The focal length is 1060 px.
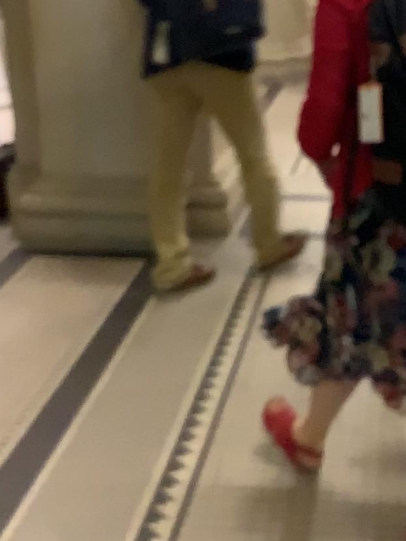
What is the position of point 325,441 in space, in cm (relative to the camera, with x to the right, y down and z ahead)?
(33, 47, 288)

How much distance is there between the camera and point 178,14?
3625mm

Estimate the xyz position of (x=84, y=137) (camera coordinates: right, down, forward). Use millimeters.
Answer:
(-496, -561, 4512)

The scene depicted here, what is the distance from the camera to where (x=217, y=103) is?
383 cm

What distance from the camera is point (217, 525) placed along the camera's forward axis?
259cm

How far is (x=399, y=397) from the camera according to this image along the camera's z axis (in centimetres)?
227

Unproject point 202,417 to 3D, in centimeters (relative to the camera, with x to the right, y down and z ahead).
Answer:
(0, 43, 311)

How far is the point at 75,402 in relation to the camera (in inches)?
127

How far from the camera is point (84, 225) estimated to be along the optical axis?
458 cm

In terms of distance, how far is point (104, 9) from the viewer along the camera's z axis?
14.3 ft

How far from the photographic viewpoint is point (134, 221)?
450cm

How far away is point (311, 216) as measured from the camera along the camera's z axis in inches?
176
